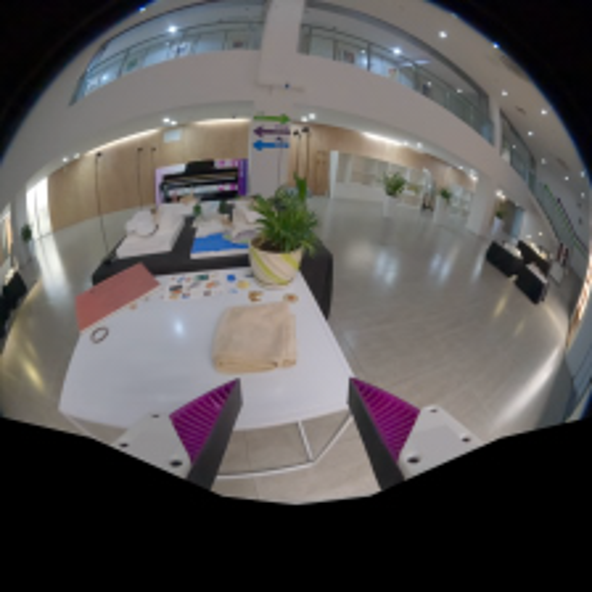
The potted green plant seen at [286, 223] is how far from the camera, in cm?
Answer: The potted green plant seen at [286, 223] lies at roughly 66.6 cm from the camera.
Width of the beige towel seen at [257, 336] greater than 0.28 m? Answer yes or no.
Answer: no
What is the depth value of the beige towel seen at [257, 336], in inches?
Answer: From the lens, the beige towel seen at [257, 336] is about 22.5 in away.
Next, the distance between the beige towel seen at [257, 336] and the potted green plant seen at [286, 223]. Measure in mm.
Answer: Measured in 3D, the distance from the beige towel seen at [257, 336] to the potted green plant seen at [286, 223] is 339 mm.
